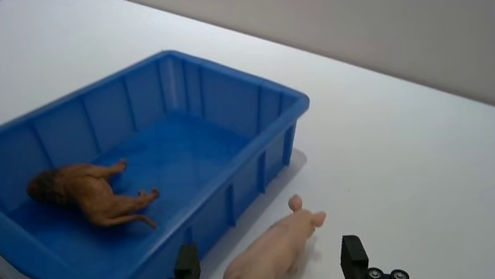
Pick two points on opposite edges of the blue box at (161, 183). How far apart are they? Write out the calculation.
Real size ≈ 17.9 cm
Opposite edges: (65, 97), (220, 237)
Size in the image = √((220 - 65)² + (237 - 97)²) = 209 px
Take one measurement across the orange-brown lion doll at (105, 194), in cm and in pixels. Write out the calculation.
Real size ≈ 10.2 cm
Opposite edges: (28, 194), (158, 194)
Size in the image = 158 - 28 = 130 px
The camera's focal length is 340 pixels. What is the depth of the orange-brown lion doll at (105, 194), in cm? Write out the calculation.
Depth = focal length × real size / size in the image = 340 × 10.2 / 130 = 26.7 cm
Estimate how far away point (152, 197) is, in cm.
27.5
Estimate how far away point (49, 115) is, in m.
0.280
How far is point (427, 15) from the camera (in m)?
0.464
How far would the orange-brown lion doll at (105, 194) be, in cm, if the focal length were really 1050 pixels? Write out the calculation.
Depth = focal length × real size / size in the image = 1050 × 10.2 / 130 = 82.4 cm
